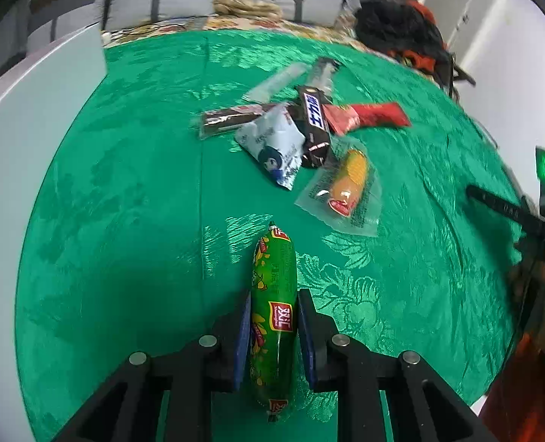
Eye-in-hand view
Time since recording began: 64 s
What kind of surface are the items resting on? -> They are resting on a table covered with a shiny green cloth.
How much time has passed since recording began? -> 64 seconds
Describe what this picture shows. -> A black gripper reaches toward a long wrapped item on a covered table, with several small snack packets grouped further back.
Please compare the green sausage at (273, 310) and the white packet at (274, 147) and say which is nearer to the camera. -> The green sausage at (273, 310) and the white packet at (274, 147) differ in depth, and the closer of them is the green sausage.
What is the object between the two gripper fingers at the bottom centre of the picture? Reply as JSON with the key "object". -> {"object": "long green wrapped snack with a red label"}
